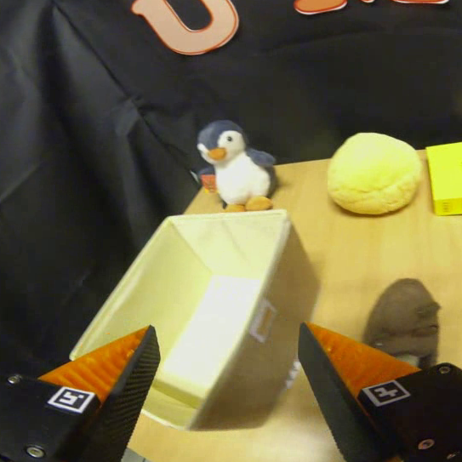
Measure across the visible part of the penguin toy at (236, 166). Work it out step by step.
Physical size ≈ 13.3 cm
Edge pixels: (212, 175), (270, 154)
Size in the image = √((270 − 212)² + (175 − 154)²) = 62 px
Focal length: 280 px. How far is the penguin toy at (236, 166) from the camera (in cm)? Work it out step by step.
Depth = focal length × physical size ÷ size in the image = 280 × 13.3 ÷ 62 = 60.1 cm
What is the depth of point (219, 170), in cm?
58.8
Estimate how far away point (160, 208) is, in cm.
108.6
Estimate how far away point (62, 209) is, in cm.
79.2
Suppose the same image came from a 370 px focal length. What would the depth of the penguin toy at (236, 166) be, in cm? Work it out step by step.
Depth = focal length × physical size ÷ size in the image = 370 × 13.3 ÷ 62 = 79.4 cm
